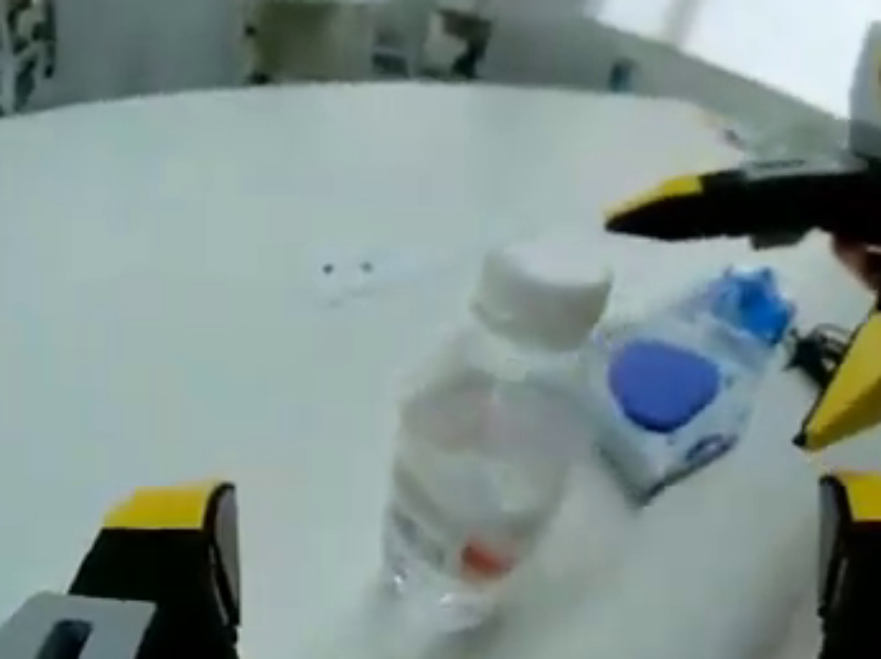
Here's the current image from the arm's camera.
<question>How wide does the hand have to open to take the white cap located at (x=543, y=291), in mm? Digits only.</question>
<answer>31</answer>
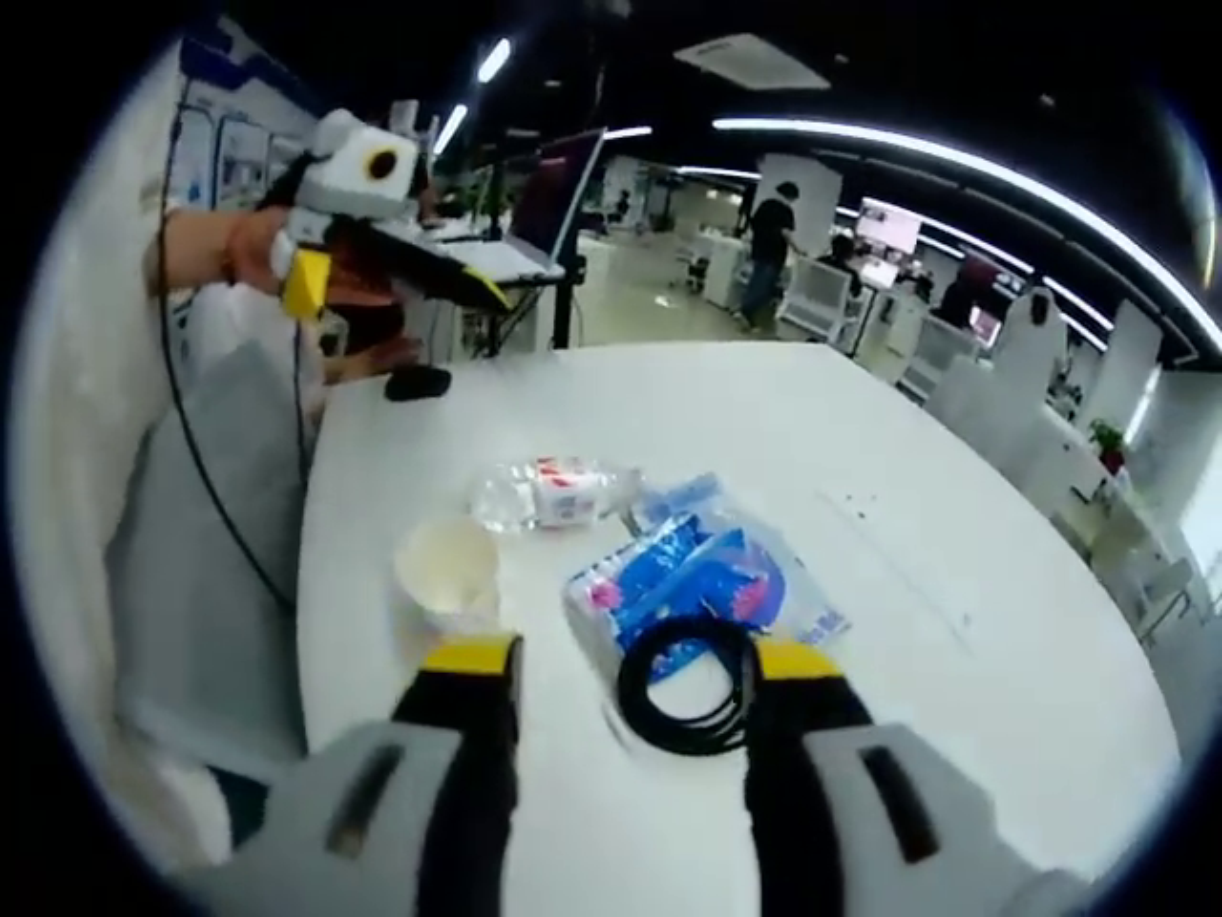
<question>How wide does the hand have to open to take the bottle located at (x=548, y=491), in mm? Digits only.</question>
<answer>60</answer>
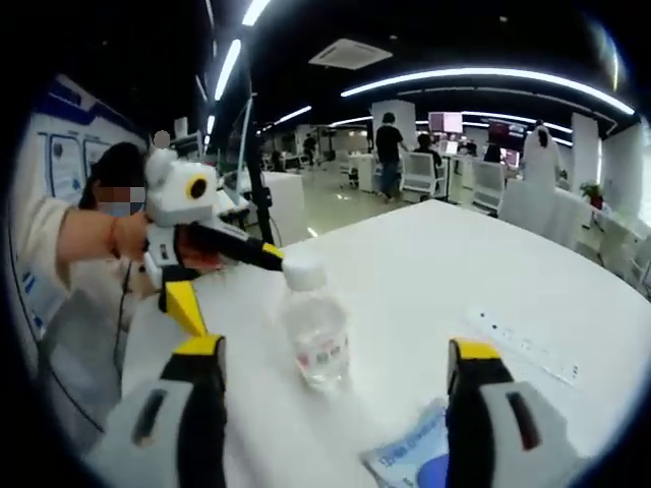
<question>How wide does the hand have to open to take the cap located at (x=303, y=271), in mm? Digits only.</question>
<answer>30</answer>
